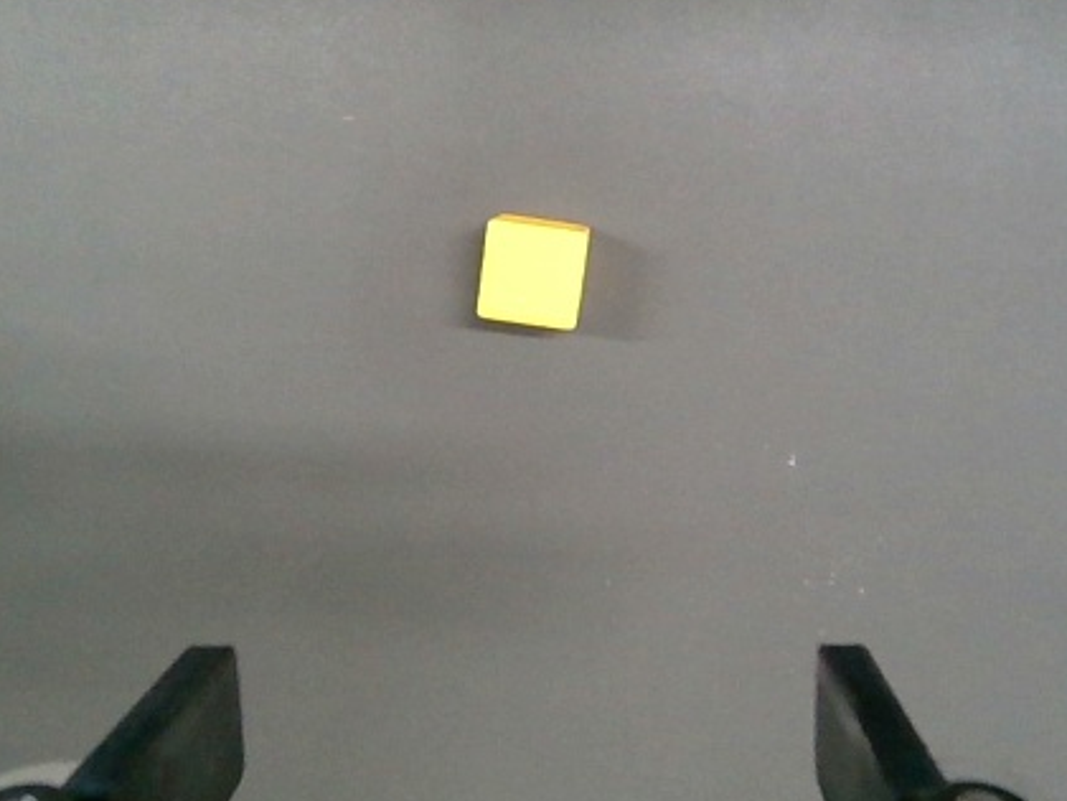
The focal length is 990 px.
To grasp the block, the gripper must open about 5 cm.
From where the picture was taken, the block is about 50 cm away.
